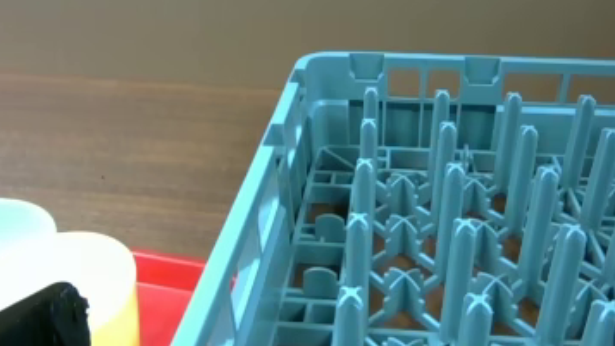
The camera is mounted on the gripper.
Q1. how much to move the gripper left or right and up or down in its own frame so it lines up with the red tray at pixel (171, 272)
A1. Left 118mm, down 178mm.

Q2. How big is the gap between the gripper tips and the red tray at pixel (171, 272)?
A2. About 301mm.

